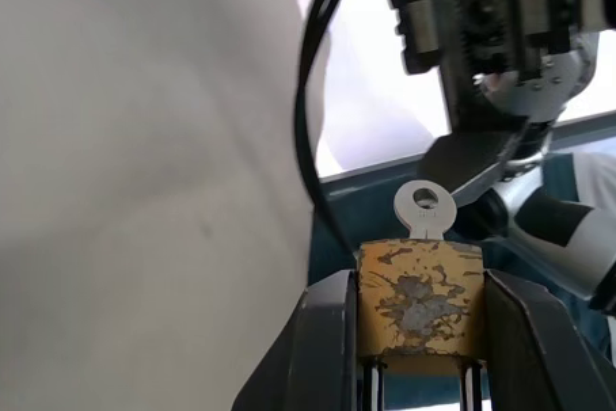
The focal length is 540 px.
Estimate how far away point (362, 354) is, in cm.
9.1
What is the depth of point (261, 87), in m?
0.34
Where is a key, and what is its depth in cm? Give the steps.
Position in the image: (421, 210)
Edges: (394, 209), (456, 209)
Span in pixels = 456 - 394 = 62 px
True span ≈ 1.3 cm
Distance = focal length * true span / span in pixels = 540 * 1.3 / 62 = 11.3 cm
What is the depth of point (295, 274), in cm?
32.8
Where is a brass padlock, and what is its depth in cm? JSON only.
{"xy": [417, 305], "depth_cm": 9.1}
